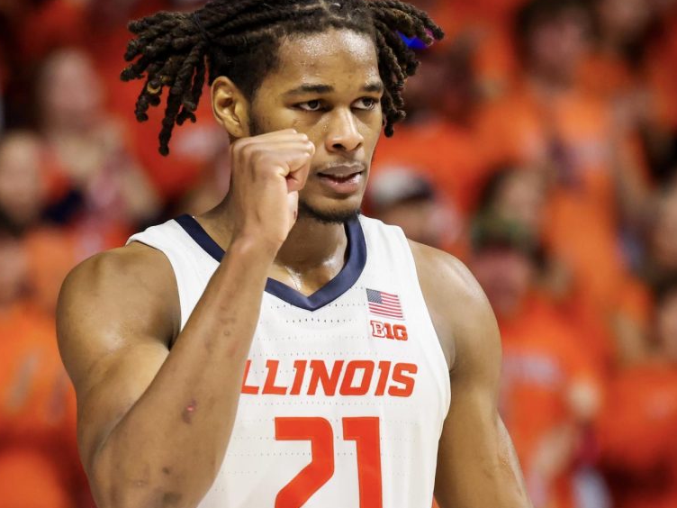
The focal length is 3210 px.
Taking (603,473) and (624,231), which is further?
(624,231)

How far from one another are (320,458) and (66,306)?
547 mm

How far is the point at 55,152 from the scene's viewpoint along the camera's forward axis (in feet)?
45.3

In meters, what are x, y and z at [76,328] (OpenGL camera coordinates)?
(-0.47, -0.13, -5.82)

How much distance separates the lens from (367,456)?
19.7 feet

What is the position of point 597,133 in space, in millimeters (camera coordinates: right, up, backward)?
(1259, 585, -15637)

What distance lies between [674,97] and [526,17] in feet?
6.48

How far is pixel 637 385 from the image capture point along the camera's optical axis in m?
13.3

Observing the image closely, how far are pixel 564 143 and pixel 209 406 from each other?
10369 mm

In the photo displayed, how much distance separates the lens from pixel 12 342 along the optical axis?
466 inches

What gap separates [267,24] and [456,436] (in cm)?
90

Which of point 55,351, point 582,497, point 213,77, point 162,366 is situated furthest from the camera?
point 582,497

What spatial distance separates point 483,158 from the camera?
49.4 ft

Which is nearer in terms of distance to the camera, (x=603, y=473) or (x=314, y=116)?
(x=314, y=116)

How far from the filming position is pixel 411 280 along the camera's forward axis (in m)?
6.51

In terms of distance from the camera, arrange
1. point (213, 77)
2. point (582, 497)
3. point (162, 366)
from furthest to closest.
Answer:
1. point (582, 497)
2. point (213, 77)
3. point (162, 366)

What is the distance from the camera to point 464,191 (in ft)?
48.8

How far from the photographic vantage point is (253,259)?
5.38 meters

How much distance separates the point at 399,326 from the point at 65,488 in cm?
570

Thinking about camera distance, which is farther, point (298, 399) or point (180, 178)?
point (180, 178)

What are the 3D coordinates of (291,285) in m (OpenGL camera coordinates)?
(-0.09, -0.06, -6.33)

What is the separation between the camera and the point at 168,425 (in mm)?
5150

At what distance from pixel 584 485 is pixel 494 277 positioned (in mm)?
1702
